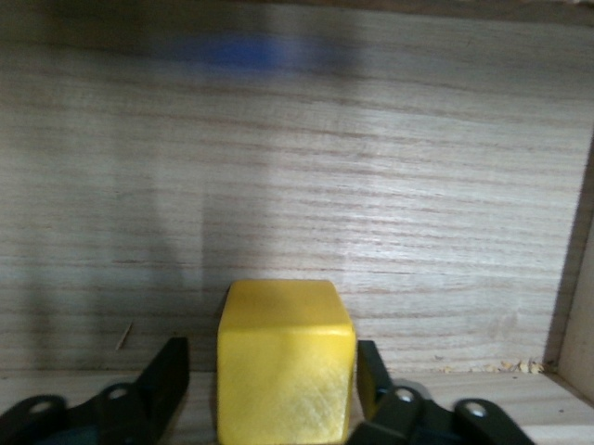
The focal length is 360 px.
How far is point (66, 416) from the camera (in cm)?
10.5
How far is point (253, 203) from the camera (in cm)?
16.1
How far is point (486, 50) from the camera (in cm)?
15.7
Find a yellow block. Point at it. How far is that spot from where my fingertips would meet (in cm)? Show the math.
Where the fingertips would meet: pixel (275, 354), depth ≈ 16.4 cm
Yellow block: pixel (285, 361), depth ≈ 12.6 cm
Ahead = object depth − fingertip depth = 12.6 − 16.4 = -3.8 cm
Right of the fingertips ≈ 0.6 cm
Down from the fingertips ≈ -1.2 cm
Straight-line distance = √(ahead² + right² + down²) = √((-3.8)² + 0.6² + (-1.2)²) = 4.0 cm
